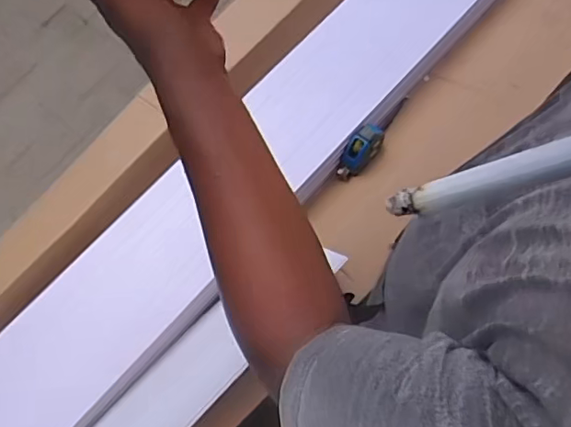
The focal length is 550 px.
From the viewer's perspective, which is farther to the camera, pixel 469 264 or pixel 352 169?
pixel 352 169

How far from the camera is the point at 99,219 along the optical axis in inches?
39.13

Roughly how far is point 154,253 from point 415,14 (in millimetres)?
698

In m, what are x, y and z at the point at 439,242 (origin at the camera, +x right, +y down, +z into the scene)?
(0.122, 0.023, 0.434)

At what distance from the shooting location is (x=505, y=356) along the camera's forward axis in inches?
8.85

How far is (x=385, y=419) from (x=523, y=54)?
110.0 centimetres

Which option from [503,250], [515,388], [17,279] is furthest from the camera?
[17,279]

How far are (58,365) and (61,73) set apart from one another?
3.679 ft

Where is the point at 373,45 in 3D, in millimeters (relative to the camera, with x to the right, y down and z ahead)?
(177, -338, 1100)

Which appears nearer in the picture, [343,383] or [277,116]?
[343,383]

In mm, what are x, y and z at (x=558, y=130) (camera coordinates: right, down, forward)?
(183, -55, 368)

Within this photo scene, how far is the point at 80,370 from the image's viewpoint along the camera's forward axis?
96.6 cm

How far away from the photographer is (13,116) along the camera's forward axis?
5.783 ft

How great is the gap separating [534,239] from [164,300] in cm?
83.1

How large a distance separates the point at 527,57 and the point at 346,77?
0.403m

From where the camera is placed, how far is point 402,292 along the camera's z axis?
1.528ft

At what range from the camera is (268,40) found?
110.8cm

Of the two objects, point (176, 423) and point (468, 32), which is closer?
point (176, 423)

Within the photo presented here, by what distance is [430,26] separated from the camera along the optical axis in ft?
3.635

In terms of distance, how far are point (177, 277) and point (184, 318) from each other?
2.99 inches

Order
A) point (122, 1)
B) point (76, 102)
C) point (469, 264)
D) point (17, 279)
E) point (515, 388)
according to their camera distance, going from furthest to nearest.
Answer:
1. point (76, 102)
2. point (17, 279)
3. point (122, 1)
4. point (469, 264)
5. point (515, 388)

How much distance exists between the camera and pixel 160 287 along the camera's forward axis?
101.1 cm

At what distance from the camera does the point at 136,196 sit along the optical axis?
3.288 ft
